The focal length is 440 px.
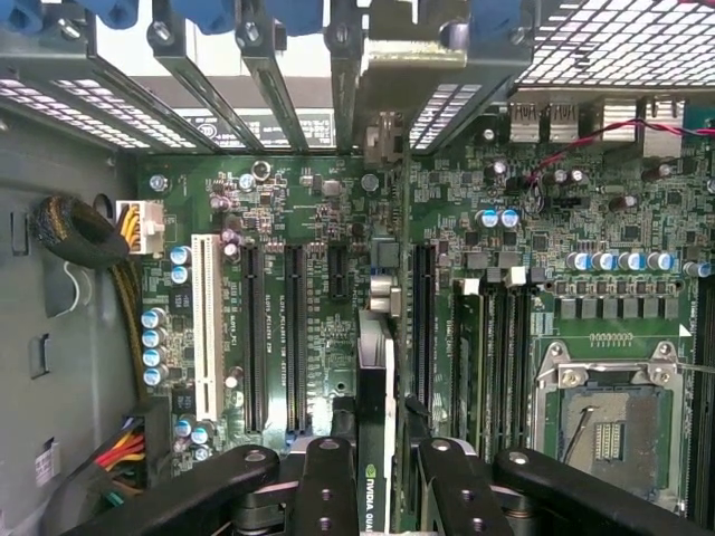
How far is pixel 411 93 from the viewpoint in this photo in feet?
0.409

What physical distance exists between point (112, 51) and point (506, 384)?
0.206 meters

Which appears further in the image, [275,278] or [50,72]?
[275,278]

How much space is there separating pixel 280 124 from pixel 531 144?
0.116m

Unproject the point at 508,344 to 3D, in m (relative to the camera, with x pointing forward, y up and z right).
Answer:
(0.216, -0.035, 0.075)

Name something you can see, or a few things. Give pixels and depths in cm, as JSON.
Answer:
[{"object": "motherboard", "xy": [302, 212], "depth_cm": 21.3}]

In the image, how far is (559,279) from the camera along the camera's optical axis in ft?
0.713

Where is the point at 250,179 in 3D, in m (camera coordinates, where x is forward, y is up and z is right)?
(0.211, 0.045, -0.051)

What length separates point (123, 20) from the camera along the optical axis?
0.315ft

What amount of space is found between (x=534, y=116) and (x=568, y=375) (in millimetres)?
126

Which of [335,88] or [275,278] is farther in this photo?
[275,278]

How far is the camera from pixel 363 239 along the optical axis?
0.214m

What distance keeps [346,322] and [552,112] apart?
5.28 inches

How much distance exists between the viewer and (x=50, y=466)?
0.159m

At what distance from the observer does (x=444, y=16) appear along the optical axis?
0.096 meters

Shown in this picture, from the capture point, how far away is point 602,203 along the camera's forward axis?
216 millimetres

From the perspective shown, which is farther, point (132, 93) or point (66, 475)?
point (66, 475)

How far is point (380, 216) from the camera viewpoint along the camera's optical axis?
0.214 metres
